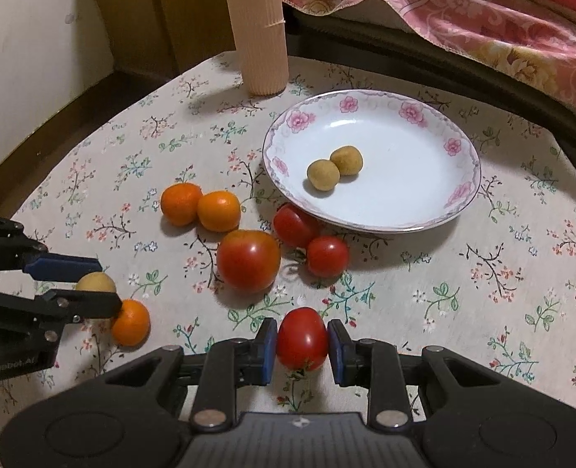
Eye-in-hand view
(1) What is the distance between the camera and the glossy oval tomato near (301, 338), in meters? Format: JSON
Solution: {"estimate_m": 0.126}
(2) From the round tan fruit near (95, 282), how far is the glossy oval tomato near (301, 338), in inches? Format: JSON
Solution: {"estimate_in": 5.1}
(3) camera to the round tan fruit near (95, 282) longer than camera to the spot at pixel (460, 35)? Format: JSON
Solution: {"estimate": false}
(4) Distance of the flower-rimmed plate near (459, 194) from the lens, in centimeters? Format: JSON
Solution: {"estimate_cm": 21.1}
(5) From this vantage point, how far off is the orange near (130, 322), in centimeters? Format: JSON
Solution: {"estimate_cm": 17.9}
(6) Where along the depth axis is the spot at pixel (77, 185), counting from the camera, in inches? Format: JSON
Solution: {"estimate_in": 11.7}
